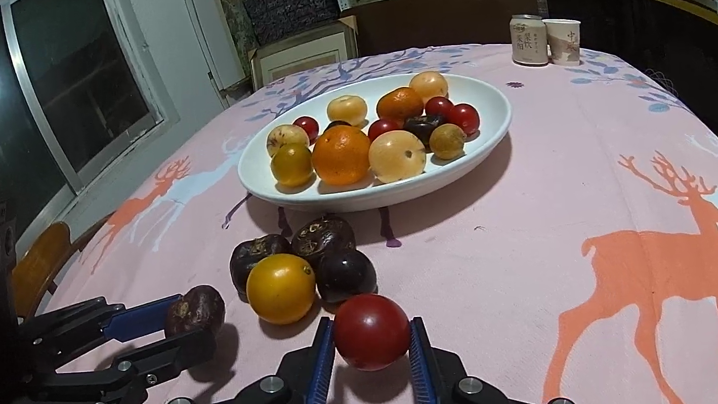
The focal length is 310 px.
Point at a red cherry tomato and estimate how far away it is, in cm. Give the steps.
Location: (371, 330)
Edge pixels: (332, 332), (410, 332)
Apparent span = 410 - 332 = 78 px
True span ≈ 2.9 cm
Depth = focal length · true span / apparent span = 310 · 2.9 / 78 = 11.5 cm
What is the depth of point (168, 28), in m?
0.978
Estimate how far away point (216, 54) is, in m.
1.283
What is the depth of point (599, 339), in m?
0.115
